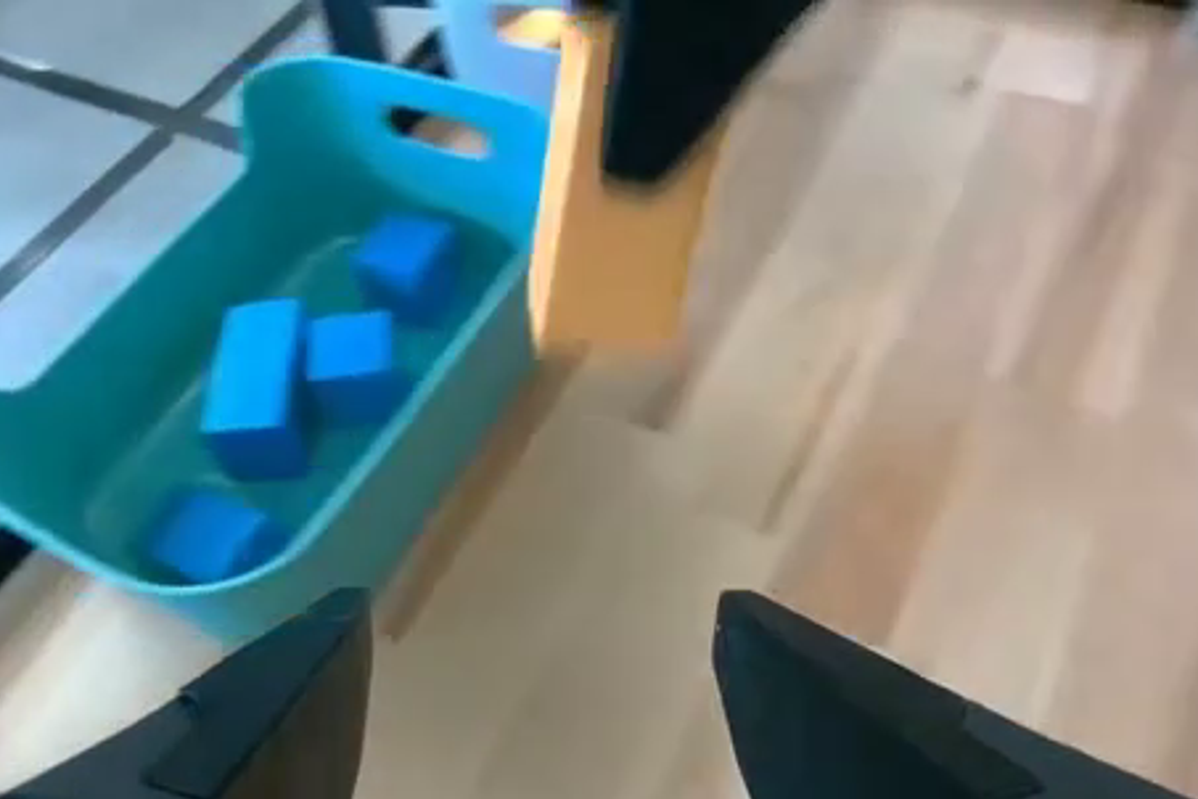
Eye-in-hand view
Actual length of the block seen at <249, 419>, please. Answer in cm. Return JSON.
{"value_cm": 6.5}
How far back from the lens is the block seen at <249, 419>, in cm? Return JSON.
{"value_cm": 28.8}
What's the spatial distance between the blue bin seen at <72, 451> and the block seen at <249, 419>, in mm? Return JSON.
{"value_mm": 70}
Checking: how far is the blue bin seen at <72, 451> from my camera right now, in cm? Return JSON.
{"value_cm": 30.3}
